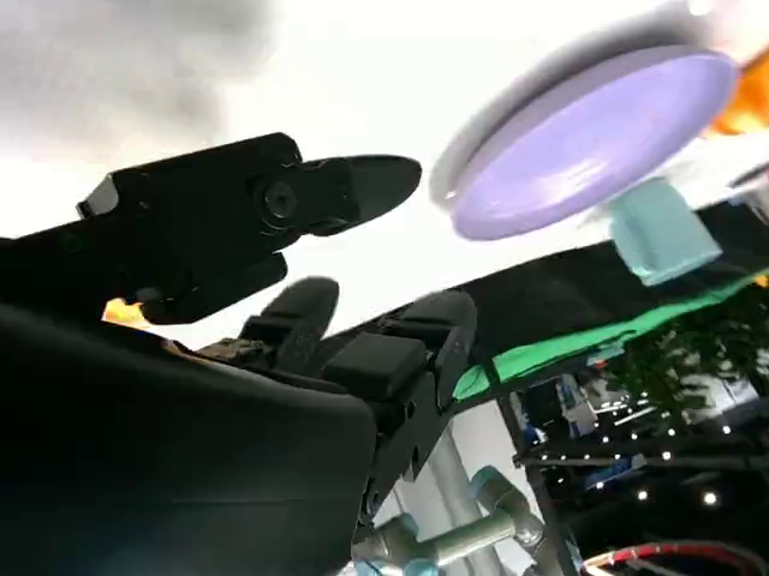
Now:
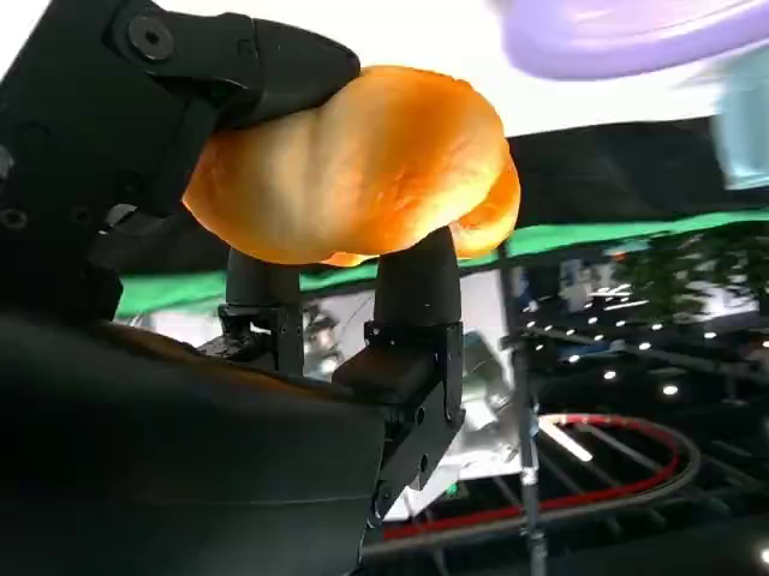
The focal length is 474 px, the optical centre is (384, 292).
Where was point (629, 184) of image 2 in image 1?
[583, 298]
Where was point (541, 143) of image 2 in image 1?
[501, 280]
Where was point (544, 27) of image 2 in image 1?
[474, 211]
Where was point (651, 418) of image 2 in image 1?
[702, 536]
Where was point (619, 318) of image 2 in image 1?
[630, 431]
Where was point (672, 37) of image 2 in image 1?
[557, 201]
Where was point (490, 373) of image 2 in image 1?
[514, 506]
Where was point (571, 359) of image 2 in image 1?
[596, 486]
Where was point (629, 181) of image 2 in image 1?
[582, 296]
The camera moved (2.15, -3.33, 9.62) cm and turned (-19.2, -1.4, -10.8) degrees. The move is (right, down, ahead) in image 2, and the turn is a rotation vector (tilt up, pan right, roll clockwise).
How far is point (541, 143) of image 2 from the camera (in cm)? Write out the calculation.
Same point in image 1: (501, 280)
Lens distortion: small
With the camera's turn undone = (501, 280) rotated by (19.2, 1.4, 10.8) degrees = (537, 140)
Parallax in x = 537 − 541 = -4 px, too small to triangulate
Depth by eye ≈ 80.1 cm
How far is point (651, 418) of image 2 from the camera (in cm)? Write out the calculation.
Same point in image 1: (702, 536)
Lens distortion: small
With the camera's turn undone = (702, 536) rotated by (19.2, 1.4, 10.8) degrees = (647, 410)
Parallax in y = 410 − 418 = -8 px, too small to triangulate
Depth by eye ≈ 464.8 cm
